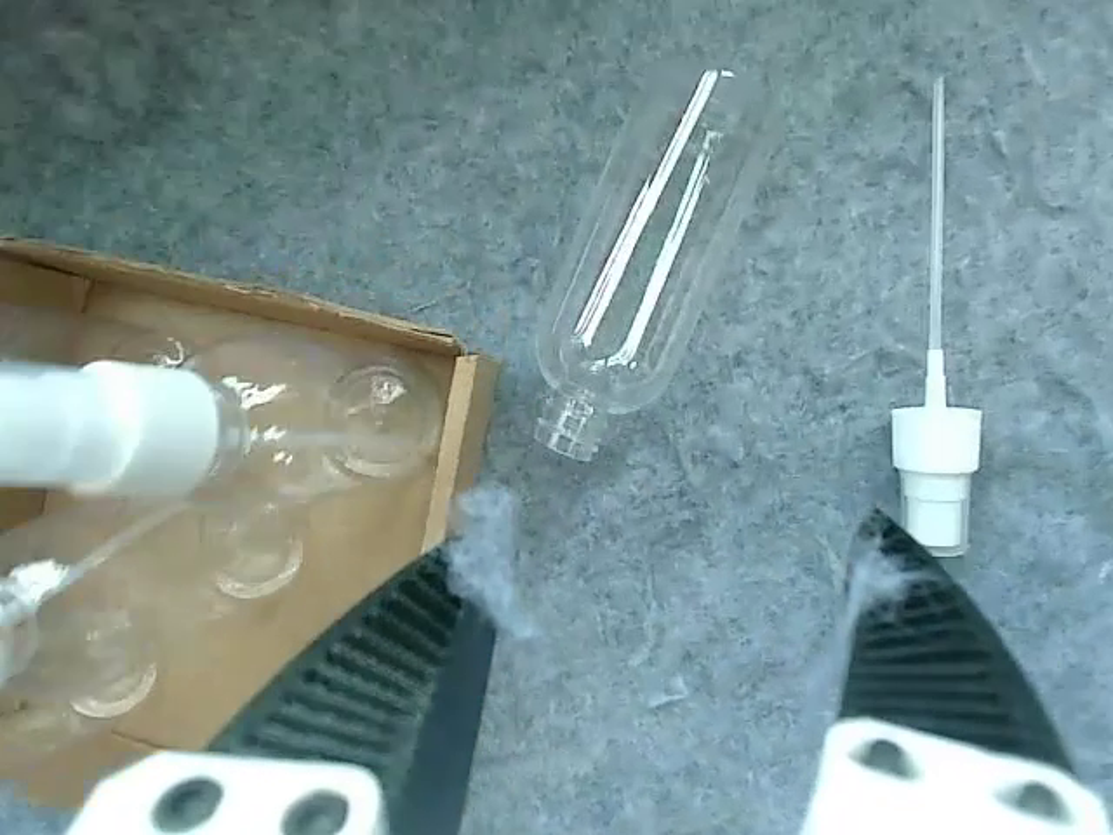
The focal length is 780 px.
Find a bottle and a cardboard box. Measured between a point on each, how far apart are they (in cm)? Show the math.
Bottle: pixel (689, 155), depth ≈ 23.9 cm
Cardboard box: pixel (369, 531), depth ≈ 25.3 cm
Gap in the image plane ≈ 15.4 cm
Depth gap = 25.3 - 23.9 = 1.4 cm
Total distance = sqrt(gap in the image plane^2 + depth gap^2) = sqrt(15.4^2 + 1.4^2) = 15.5 cm
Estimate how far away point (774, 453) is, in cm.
23.6
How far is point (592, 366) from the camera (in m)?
0.244
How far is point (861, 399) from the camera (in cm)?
23.2
